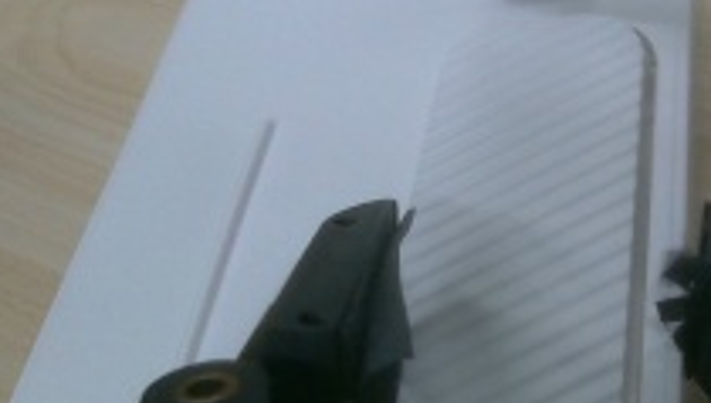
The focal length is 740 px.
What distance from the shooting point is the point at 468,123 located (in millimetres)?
132

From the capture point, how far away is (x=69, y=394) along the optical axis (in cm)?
15.4

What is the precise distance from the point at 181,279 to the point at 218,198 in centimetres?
1.9

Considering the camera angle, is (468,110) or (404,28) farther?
(404,28)

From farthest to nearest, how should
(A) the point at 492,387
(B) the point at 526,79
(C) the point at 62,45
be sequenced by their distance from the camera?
1. (C) the point at 62,45
2. (B) the point at 526,79
3. (A) the point at 492,387

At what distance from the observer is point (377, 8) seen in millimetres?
173

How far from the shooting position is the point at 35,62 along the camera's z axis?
9.13 inches

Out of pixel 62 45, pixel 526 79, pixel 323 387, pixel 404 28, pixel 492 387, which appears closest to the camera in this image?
pixel 323 387

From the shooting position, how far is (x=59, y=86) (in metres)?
0.222

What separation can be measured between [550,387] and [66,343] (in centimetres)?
10.3

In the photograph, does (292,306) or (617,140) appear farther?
(617,140)

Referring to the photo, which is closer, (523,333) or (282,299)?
(282,299)

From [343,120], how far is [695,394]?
8.8cm

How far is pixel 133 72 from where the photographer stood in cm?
21.1

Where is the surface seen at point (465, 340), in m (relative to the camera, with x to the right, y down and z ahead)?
(0.018, 0.022, 0.117)

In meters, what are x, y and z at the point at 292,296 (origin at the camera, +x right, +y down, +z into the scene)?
(-0.006, 0.010, 0.079)

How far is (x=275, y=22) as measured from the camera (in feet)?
0.610

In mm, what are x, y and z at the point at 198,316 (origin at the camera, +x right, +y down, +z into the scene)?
(-28, 21, 140)

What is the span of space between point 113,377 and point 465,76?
87mm

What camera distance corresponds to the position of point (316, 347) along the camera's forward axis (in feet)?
0.233

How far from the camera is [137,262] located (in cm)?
16.5

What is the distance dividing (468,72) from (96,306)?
0.300 feet

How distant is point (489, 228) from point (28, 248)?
12.1 centimetres
